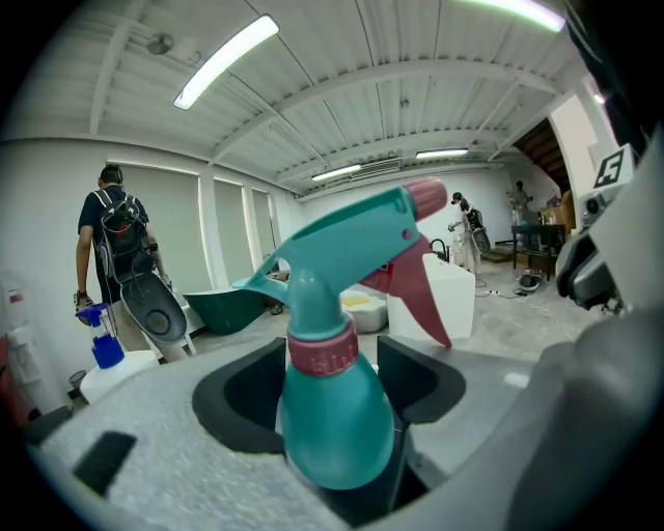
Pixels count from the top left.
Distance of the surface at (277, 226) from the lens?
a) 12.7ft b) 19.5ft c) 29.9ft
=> a
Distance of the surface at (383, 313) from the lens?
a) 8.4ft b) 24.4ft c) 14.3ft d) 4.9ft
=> d
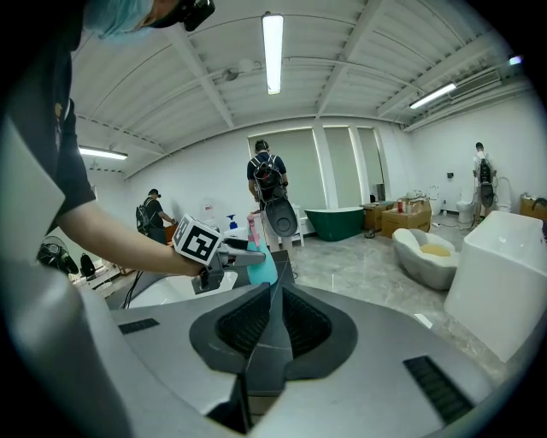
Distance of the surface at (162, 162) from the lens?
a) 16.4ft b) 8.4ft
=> b
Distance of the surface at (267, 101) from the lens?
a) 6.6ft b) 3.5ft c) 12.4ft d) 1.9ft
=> a
